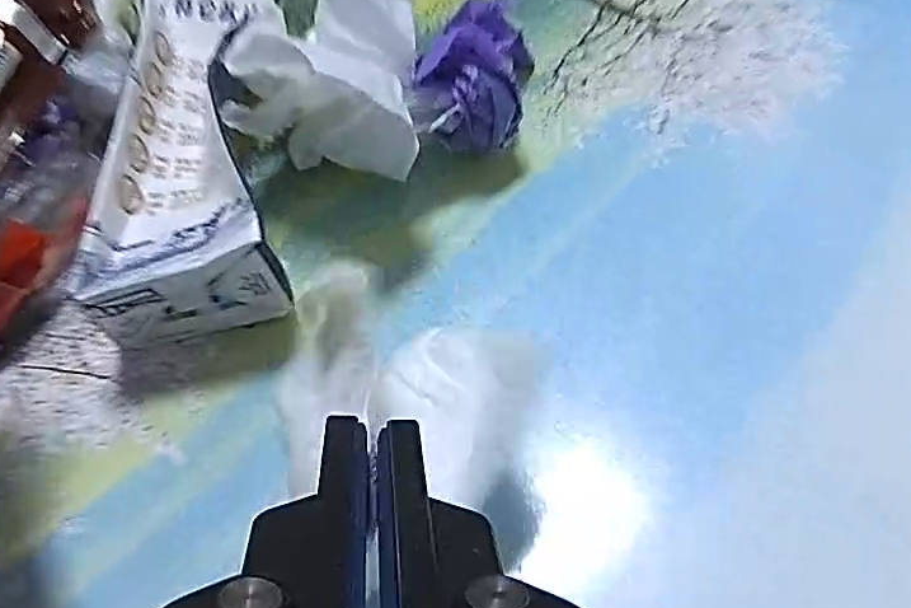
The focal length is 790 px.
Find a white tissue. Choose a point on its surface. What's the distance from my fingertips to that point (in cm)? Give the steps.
Where the fingertips would meet: pixel (376, 457), depth ≈ 12.9 cm
White tissue: pixel (333, 87), depth ≈ 19.3 cm
Ahead = object depth − fingertip depth = 19.3 − 12.9 = 6.4 cm
Right of the fingertips ≈ -1.0 cm
Down from the fingertips ≈ -7.5 cm
Straight-line distance = √(ahead² + right² + down²) = √(6.4² + (-1.0)² + (-7.5)²) = 9.9 cm
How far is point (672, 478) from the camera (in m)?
0.16
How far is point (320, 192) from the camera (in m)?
0.24
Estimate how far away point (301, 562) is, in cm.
8.6
